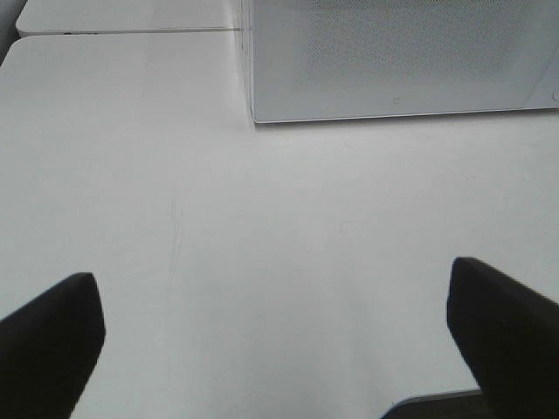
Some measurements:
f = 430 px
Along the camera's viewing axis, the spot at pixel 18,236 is 43.5 cm out.
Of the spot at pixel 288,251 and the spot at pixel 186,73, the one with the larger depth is the spot at pixel 186,73.
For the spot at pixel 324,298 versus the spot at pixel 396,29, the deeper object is the spot at pixel 396,29.
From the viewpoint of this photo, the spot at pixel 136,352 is 36.2 cm away.
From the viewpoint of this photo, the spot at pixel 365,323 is 38.4 cm away.
